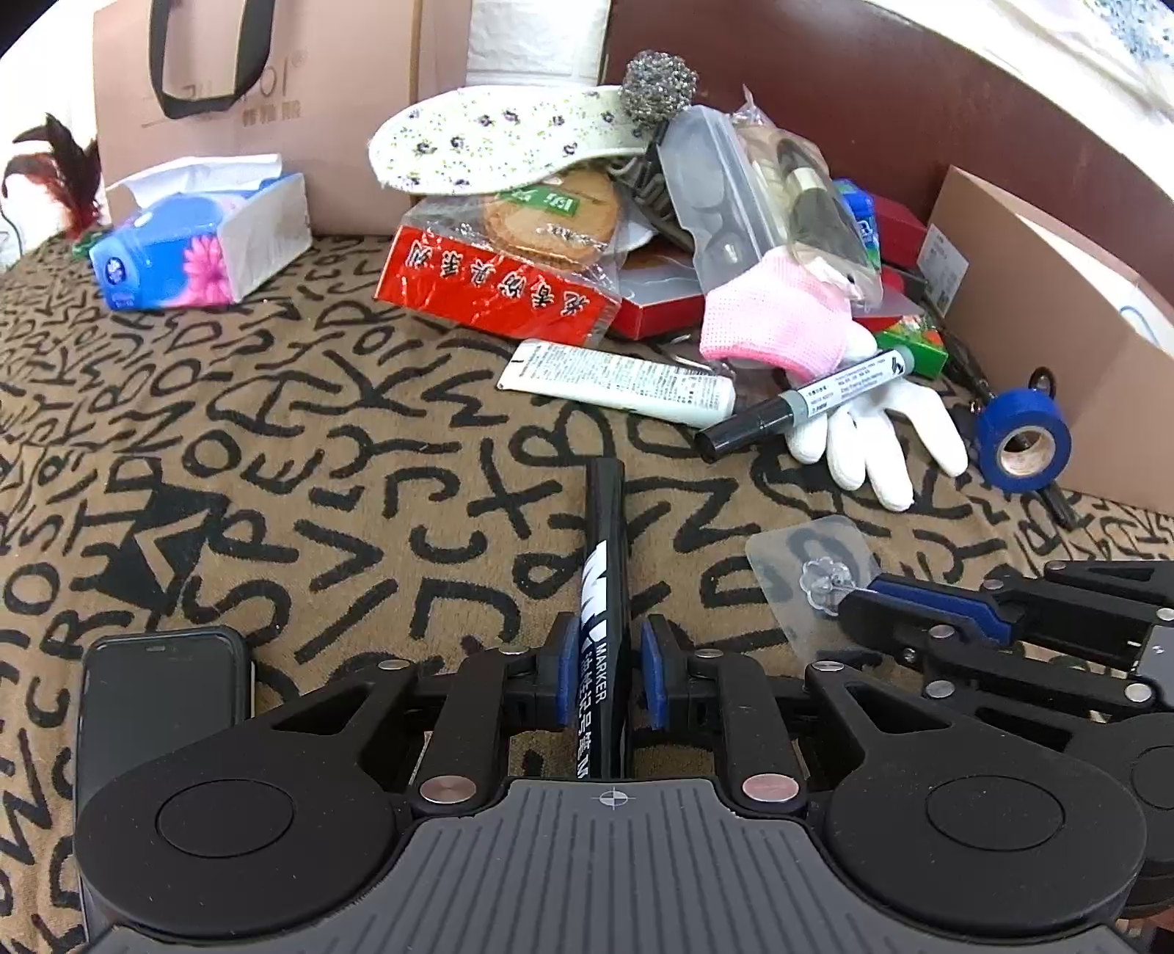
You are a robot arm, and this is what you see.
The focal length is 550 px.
In the camera image, the blue tape roll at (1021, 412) is absent from which side of the white tube: right or left? Answer: left
If this image were projected onto a see-through screen, is the blue tape roll on the left or right for viewers on the projector's side? Answer: right
